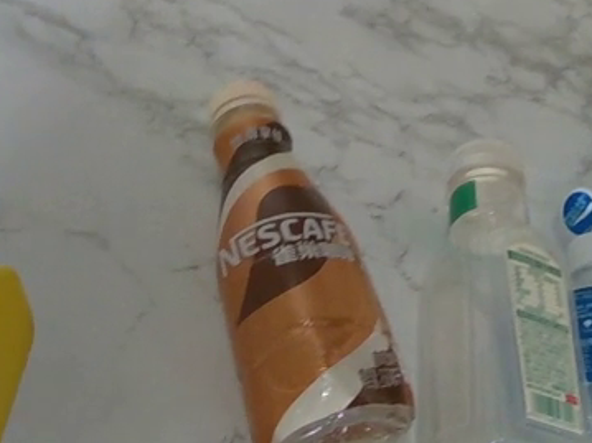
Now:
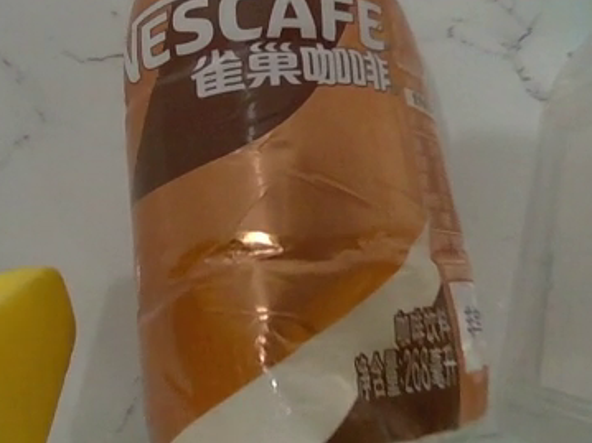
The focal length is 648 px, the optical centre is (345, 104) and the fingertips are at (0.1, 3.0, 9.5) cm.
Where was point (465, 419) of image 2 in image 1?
[406, 402]
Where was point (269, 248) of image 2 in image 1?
[318, 323]
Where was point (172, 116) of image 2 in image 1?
[263, 275]
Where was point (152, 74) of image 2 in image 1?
[249, 259]
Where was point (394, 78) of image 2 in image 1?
[355, 257]
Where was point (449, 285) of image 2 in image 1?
[392, 346]
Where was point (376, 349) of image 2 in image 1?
[367, 367]
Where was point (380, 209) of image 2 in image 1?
[359, 309]
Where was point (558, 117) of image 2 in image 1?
[427, 296]
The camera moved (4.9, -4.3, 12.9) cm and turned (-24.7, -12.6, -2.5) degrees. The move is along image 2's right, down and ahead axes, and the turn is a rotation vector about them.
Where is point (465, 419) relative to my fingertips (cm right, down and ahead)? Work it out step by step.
Match in image 1: (406, 402)
Lens distortion: small
Corrected for the turn = (406, 402) rotated by (24.7, 12.6, 2.5) degrees = (537, 114)
Disparity in y = 114 − 419 = -305 px
Pixels from centre = 114 − 104 = 10 px
Depth = (focal length × move down − pixels from centre × move ahead) ÷ disparity = (648 × (-4.3) − 10 × 12.9) ÷ (-305) = (-2786.4 − 129) ÷ (-305) = -2915.4 ÷ (-305) = 9.6 cm
Right of the camera = (x − centre x) × depth ÷ focal length = (465 − 345) × 9.6 ÷ 648 = 1.8 cm
Down from the camera = (y − centre y) × depth ÷ focal length = (419 − 104) × 9.6 ÷ 648 = 4.7 cm
From the fingertips = (right, down, depth) − fingertips = (1.8, 4.7, 9.6) − (0.1, 3.0, 9.5) = (1.7, 1.7, 0.1) cm
Between the fingers? maybe
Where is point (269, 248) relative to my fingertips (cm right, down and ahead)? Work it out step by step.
Match in image 1: (318, 323)
Lens distortion: small
Corrected for the turn = (318, 323) rotated by (24.7, 12.6, 2.5) degrees = (459, 37)
Disparity in y = 37 − 248 = -211 px
Pixels from centre = 37 − 104 = -67 px
Depth = (focal length × move down − pixels from centre × move ahead) ÷ disparity = (648 × (-4.3) − (-67) × 12.9) ÷ (-211) = (-2786.4 − (-864.3)) ÷ (-211) = -1922.1 ÷ (-211) = 9.1 cm
Right of the camera = (x − centre x) × depth ÷ focal length = (269 − 345) × 9.1 ÷ 648 = -1.1 cm
Down from the camera = (y − centre y) × depth ÷ focal length = (248 − 104) × 9.1 ÷ 648 = 2.0 cm
From the fingertips = (right, down, depth) − fingertips = (-1.1, 2.0, 9.1) − (0.1, 3.0, 9.5) = (-1.2, -1.0, -0.4) cm
Between the fingers? yes
